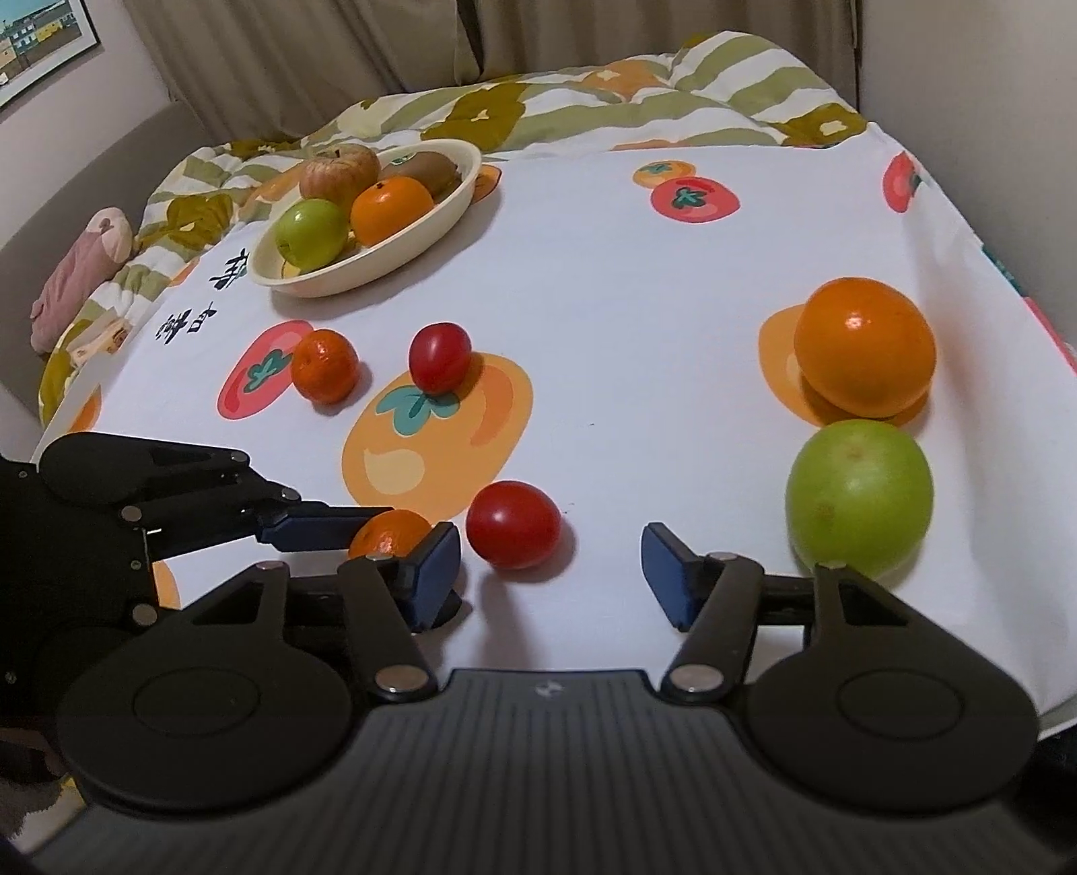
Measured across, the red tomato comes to 1.3 inches.
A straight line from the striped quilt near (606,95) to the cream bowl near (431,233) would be 30.0 inches long.
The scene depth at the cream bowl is 11.9 inches.
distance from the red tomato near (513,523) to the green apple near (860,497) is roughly 4.3 inches
